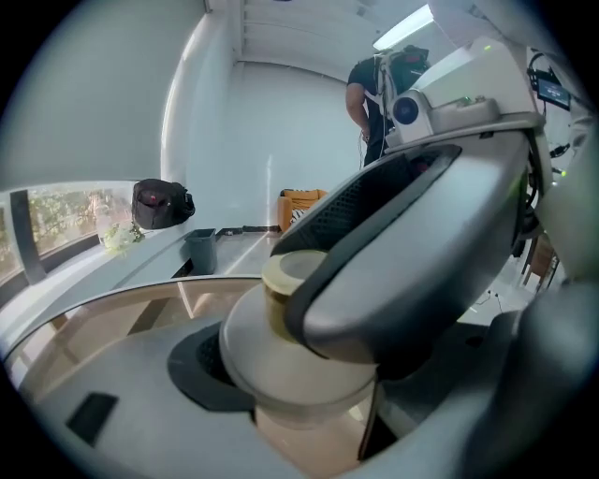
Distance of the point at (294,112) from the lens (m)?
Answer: 1.78 m
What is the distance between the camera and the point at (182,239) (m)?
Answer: 0.83 m
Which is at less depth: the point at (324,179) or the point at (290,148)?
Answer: the point at (290,148)
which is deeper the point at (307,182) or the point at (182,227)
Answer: the point at (307,182)
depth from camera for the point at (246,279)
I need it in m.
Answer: 0.17 m
